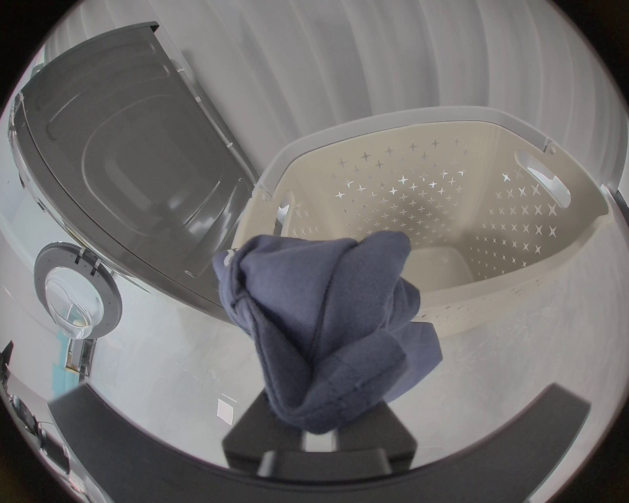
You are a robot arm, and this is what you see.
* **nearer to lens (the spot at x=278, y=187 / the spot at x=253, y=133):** The spot at x=278, y=187
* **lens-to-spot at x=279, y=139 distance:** 55.2 cm
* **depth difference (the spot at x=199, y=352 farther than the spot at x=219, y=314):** 13.9 cm
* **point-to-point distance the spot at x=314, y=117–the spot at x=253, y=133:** 21.8 cm
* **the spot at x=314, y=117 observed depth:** 45.3 cm
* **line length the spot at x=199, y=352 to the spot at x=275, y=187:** 64.9 cm
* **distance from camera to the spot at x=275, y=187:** 20.4 cm
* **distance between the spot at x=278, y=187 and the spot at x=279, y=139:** 48.3 cm
